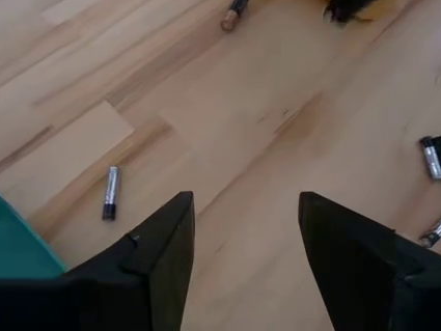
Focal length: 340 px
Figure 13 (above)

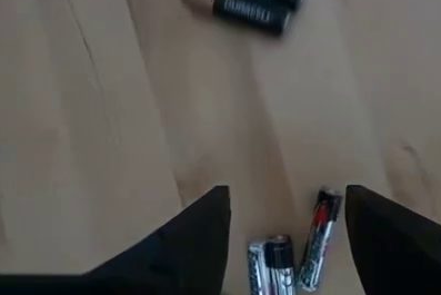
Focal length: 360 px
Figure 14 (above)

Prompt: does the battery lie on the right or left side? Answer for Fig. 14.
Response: right

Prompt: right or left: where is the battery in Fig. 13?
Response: left

